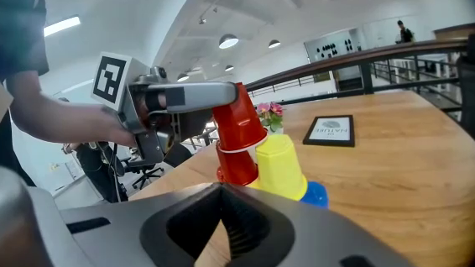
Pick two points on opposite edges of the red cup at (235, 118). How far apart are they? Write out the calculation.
Physical size ≈ 5.1 cm
Edges: (217, 128), (254, 109)
Size in the image = √((254 - 217)² + (128 - 109)²) = 42 px
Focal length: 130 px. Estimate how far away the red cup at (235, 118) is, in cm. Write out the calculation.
Depth = focal length · physical size / size in the image = 130 · 5.1 / 42 = 15.8 cm
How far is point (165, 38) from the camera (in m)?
1.676
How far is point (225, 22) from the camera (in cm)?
349.0
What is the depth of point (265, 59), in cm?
549.5
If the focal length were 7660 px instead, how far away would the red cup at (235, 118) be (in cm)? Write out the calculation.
Depth = focal length · physical size / size in the image = 7660 · 5.1 / 42 = 930.1 cm
